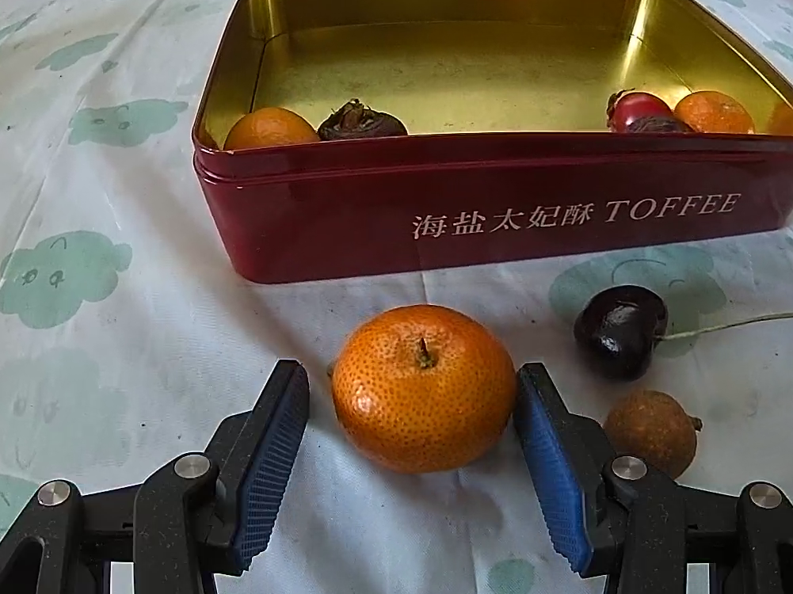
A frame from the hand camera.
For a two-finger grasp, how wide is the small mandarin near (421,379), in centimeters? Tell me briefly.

Approximately 4.1 cm.

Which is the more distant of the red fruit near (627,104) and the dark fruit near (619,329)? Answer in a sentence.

The red fruit lies farther out.

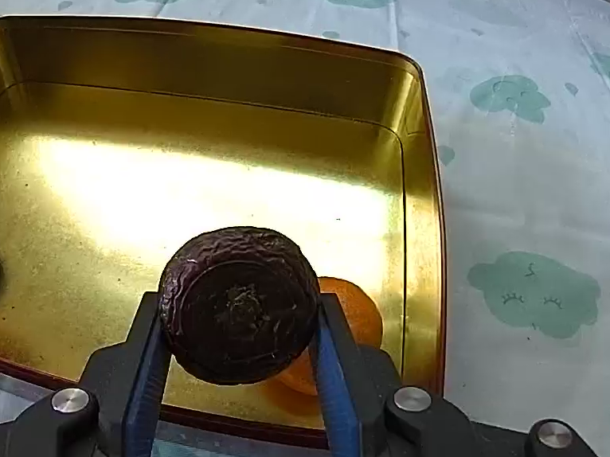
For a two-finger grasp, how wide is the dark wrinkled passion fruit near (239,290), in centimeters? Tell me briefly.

Approximately 3.5 cm.

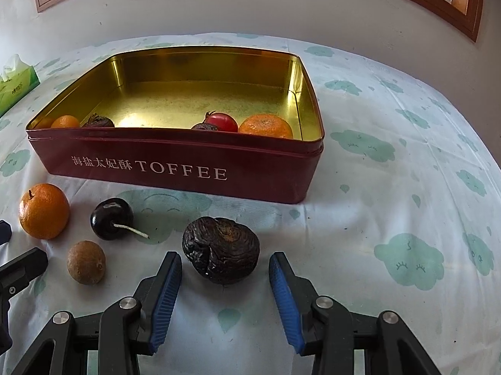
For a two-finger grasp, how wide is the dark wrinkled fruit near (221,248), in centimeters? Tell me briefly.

Approximately 3.7 cm.

